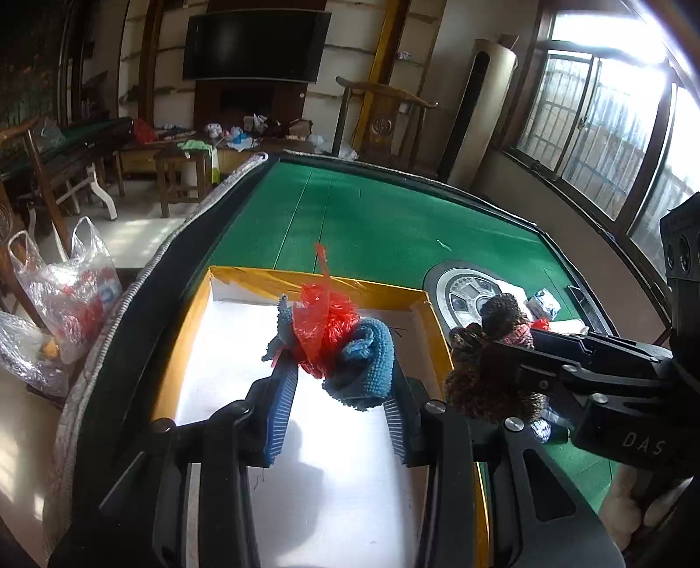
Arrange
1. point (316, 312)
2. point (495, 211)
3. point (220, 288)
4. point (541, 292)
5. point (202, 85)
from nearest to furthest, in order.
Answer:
point (316, 312)
point (220, 288)
point (541, 292)
point (495, 211)
point (202, 85)

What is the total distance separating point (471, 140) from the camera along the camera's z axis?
1672 mm

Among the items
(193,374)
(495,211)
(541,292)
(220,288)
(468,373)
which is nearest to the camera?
(468,373)

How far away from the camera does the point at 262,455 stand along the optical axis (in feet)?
0.198

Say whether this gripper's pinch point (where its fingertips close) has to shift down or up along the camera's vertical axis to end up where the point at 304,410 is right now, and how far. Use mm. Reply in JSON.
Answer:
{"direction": "down", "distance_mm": 64}

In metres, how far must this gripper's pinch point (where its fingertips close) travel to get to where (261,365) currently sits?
0.117

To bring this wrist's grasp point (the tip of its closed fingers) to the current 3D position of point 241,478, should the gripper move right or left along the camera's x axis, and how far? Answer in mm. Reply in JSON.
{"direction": "left", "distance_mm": 22}

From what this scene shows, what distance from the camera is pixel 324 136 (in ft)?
7.108

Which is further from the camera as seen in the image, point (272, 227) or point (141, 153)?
point (141, 153)

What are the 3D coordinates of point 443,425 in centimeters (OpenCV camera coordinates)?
(3.0, 3.9, 6.5)

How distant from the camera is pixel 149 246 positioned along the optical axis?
133.4cm

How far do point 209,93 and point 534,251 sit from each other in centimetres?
266.6

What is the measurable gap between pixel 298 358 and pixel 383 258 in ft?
0.985

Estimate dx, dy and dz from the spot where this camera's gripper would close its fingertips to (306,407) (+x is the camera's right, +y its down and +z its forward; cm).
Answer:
(-2.4, 6.3, 7.3)

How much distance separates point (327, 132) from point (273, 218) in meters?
2.169

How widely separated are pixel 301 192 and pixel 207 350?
35.7 centimetres

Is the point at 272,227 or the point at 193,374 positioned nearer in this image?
the point at 193,374

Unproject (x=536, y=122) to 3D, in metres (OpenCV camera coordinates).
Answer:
(1.642, -1.361, 1.438)

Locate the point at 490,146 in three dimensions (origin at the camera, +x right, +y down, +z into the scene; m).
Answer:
(1.291, -1.184, 1.770)

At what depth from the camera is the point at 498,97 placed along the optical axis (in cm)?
138.8

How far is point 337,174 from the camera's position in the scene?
58.8cm

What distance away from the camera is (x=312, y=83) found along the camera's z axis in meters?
1.801

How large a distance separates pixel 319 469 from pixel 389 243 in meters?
0.335

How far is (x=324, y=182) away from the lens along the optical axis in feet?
1.768

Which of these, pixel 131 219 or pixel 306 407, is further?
pixel 131 219

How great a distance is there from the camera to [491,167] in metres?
1.810

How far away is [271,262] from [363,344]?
0.253 meters
